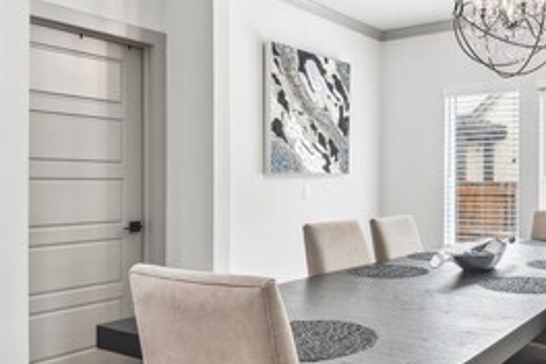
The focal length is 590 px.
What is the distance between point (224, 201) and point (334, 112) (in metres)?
1.74

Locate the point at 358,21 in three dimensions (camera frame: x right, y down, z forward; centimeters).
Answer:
(79, -144, 528)

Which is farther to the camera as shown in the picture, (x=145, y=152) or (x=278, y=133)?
(x=278, y=133)

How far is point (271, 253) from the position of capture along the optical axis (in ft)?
14.7

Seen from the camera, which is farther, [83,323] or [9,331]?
[83,323]

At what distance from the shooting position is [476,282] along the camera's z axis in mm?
2286

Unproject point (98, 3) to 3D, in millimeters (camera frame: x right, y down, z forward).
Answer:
(-879, -955, 3476)

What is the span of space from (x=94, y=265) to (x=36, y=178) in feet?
1.86

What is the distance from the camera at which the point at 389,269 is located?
8.73 feet

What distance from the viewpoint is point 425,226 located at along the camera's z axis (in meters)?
5.24

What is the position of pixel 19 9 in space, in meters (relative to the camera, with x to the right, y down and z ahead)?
(-1.00, -0.72, 2.77)

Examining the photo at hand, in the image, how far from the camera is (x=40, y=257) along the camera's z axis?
337 centimetres

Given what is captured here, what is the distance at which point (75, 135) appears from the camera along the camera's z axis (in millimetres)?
3502

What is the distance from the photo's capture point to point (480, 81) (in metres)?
4.85

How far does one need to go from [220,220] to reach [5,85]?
1274 millimetres

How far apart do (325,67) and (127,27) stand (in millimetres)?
1766

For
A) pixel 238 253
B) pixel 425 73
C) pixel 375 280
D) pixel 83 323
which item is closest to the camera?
pixel 375 280

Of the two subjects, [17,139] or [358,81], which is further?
[358,81]

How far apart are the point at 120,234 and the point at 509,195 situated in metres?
3.03

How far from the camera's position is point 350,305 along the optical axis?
198cm

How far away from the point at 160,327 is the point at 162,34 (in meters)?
2.69

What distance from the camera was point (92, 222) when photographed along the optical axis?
3561mm

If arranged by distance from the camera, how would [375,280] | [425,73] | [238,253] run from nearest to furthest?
[375,280]
[238,253]
[425,73]
